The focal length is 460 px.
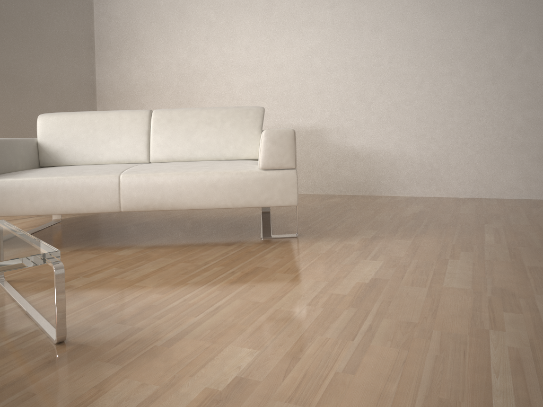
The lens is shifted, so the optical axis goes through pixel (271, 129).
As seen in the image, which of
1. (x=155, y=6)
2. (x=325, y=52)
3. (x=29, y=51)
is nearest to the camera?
(x=325, y=52)

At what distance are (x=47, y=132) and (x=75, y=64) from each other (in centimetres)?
221

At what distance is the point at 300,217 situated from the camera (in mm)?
3047

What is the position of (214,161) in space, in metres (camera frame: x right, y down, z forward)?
(-0.34, 0.19, 2.77)

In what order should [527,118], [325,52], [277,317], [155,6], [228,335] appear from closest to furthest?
[228,335]
[277,317]
[527,118]
[325,52]
[155,6]

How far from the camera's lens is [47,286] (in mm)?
1775

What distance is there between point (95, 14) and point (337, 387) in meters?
5.02

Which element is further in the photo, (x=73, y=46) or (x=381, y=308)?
(x=73, y=46)

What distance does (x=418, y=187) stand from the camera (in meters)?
3.78

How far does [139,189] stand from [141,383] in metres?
1.33

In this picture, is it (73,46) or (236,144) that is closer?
(236,144)

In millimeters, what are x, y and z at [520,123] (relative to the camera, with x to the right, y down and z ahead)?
(1862, -45, 3473)

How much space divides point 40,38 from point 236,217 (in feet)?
9.47

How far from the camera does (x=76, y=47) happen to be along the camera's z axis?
4.94 metres

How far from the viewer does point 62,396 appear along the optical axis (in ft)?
3.32

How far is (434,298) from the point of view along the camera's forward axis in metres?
1.51

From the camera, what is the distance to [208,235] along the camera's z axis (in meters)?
2.59

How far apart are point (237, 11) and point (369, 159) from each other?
1.88 meters

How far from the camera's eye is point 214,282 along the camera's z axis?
5.77 feet

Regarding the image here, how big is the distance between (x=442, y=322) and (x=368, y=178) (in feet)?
8.67

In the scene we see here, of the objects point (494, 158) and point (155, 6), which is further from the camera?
point (155, 6)

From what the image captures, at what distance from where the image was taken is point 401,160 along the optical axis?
3828 millimetres

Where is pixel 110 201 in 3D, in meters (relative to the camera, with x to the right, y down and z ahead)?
(-0.80, 0.36, 2.30)
